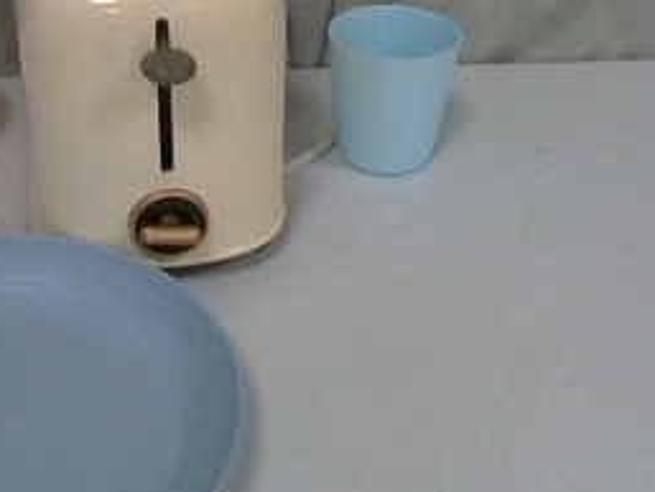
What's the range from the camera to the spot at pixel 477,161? 64.1 cm
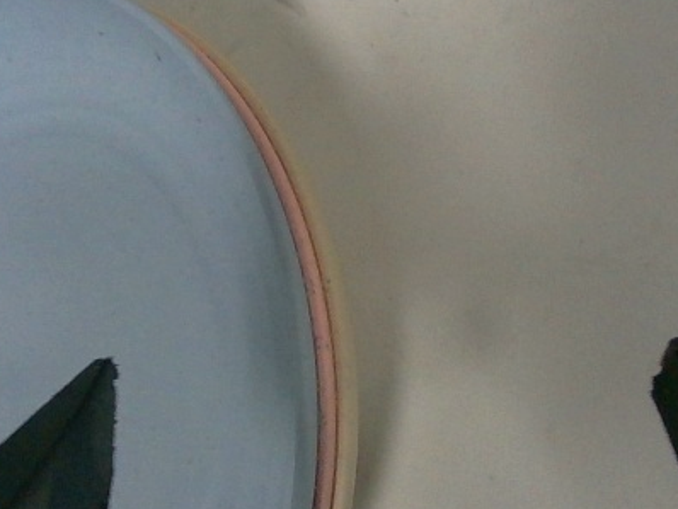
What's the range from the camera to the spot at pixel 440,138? 16.0 cm
